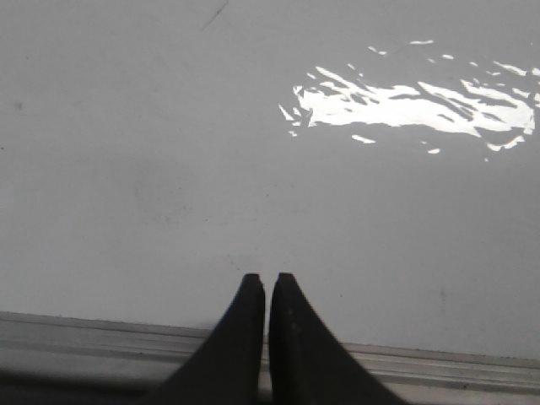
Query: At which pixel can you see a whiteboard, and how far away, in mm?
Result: (x=169, y=168), 164 millimeters
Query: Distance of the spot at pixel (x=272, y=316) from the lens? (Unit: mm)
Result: 103
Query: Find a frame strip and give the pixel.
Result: (x=473, y=364)
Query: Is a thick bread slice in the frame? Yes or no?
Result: No
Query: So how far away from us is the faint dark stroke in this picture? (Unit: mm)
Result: 178
